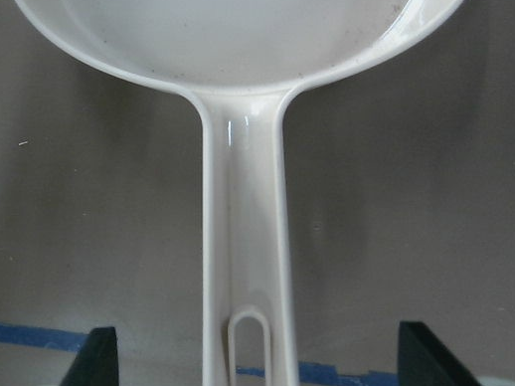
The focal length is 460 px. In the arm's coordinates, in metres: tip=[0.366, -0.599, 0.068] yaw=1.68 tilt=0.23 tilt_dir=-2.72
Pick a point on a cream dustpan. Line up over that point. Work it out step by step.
Cream dustpan: pixel (239, 29)
Going straight down, the gripper lands at: (253, 334)
Offset right in the image ≈ -0.004 m
Offset up in the image ≈ 0.136 m
Image right, in the arm's axes = (cos(yaw), sin(yaw)) = (cos(1.68), sin(1.68)) = (-0.109, 0.994)
Image up, in the arm's axes = (-sin(yaw), cos(yaw)) = (-0.994, -0.109)
Move = offset right × image right + offset up × image up = -0.004 × (-0.109, 0.994) + 0.136 × (-0.994, -0.109) = (-0.135, -0.019) m
New position = tip + move = (0.366, -0.599) + (-0.135, -0.019) = (0.231, -0.618) m
Distance to move = √((-0.135)² + (-0.019)²) = 0.136 m
Lined up before the move (within 0.02 m)? 0.136 ≥ 0.02, so no
